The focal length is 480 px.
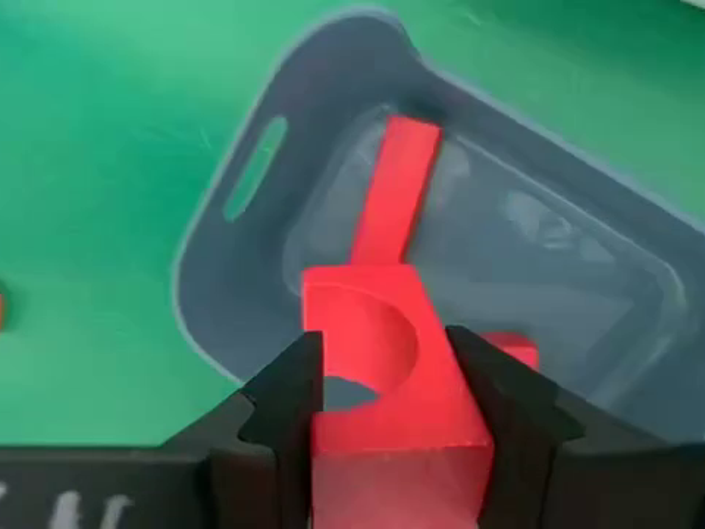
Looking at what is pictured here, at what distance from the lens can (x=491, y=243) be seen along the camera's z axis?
0.742 feet

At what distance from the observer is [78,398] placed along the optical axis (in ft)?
1.025

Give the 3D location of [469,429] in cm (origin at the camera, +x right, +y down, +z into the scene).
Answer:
(1.8, 2.6, 7.4)

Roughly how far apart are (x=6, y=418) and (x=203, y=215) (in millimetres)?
282

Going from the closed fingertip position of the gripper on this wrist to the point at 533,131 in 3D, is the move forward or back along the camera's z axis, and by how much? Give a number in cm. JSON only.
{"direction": "forward", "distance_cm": 5.8}

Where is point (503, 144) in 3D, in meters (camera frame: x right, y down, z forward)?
(0.064, -0.051, 0.207)

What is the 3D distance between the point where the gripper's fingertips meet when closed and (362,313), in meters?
0.009

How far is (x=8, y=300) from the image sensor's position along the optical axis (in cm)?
31.7

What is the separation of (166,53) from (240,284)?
14.3cm

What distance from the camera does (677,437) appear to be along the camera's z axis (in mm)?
178

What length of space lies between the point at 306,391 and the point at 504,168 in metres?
0.173

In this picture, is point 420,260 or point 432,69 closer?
point 432,69

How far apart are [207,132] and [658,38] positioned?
0.707 feet

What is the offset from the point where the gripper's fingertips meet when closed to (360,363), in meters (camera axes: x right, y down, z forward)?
(-0.004, 0.005, 0.008)

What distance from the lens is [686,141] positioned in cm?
20.5

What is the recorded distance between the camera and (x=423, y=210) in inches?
9.14

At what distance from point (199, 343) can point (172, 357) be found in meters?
0.117

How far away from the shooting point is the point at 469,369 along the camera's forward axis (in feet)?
0.277

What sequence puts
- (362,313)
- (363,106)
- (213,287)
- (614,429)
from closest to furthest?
(614,429)
(362,313)
(213,287)
(363,106)

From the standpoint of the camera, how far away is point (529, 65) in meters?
0.216

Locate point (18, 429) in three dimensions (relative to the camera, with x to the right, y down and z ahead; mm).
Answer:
(-244, 120, 332)

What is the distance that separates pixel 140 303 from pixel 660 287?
0.275 meters

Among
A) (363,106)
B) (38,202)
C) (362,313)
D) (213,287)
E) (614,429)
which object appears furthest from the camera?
(38,202)

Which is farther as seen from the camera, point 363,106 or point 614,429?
point 363,106

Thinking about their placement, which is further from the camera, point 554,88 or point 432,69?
point 554,88

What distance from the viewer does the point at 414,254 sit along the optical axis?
9.30 inches

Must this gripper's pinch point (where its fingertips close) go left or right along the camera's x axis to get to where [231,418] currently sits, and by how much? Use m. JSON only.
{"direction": "left", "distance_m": 0.022}
